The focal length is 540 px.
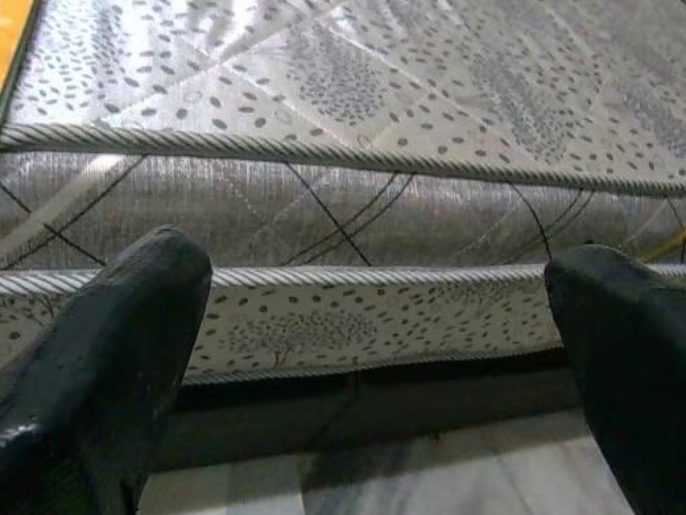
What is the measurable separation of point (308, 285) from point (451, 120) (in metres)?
0.146

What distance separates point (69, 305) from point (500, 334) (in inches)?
17.12

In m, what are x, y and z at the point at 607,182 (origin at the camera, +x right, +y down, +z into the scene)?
(0.182, -0.051, 0.369)

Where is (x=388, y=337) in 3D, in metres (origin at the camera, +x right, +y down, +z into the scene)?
(0.034, 0.060, 0.410)

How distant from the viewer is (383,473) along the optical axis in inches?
26.21

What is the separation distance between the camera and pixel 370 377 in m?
0.484

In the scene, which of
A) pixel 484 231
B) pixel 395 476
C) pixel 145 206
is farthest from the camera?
pixel 395 476

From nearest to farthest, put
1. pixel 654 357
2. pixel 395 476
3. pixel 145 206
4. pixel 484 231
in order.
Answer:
pixel 654 357 < pixel 145 206 < pixel 484 231 < pixel 395 476

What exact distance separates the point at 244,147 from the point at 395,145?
94mm

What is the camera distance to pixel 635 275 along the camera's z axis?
0.271 feet

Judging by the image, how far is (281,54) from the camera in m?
0.335

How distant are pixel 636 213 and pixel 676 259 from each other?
0.079 m

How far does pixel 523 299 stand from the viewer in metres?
0.409

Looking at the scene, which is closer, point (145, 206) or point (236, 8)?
point (145, 206)

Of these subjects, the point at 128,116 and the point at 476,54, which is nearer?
the point at 128,116

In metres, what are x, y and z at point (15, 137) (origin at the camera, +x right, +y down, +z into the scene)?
(-0.145, -0.053, 0.231)

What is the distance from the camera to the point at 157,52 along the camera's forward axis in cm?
29.9

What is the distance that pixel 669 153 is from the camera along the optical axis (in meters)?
0.435

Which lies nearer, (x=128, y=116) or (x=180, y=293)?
(x=180, y=293)

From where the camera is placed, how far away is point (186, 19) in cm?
32.6

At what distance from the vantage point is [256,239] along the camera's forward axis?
0.950ft

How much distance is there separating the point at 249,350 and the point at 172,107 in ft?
0.580

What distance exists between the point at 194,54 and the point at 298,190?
0.107 m
